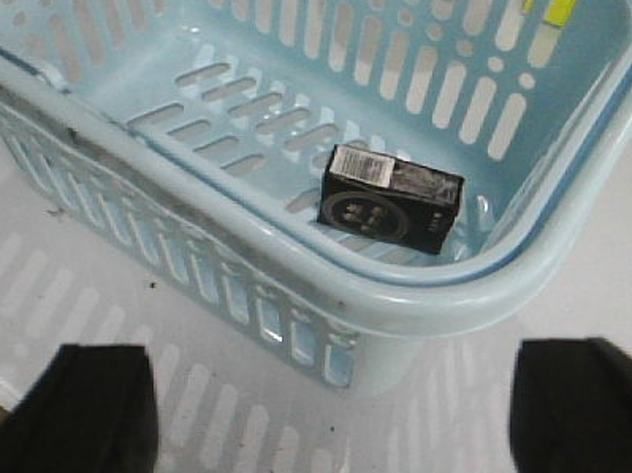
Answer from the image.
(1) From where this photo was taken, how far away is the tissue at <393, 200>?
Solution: 40.6 centimetres
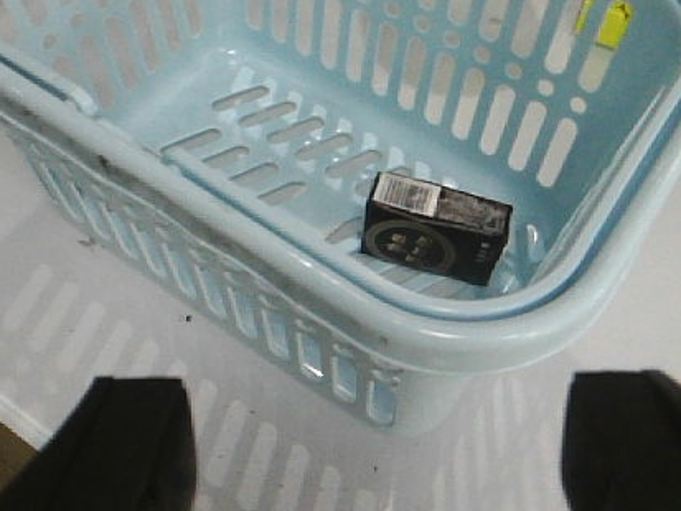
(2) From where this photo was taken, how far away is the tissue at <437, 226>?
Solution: 40.4 centimetres
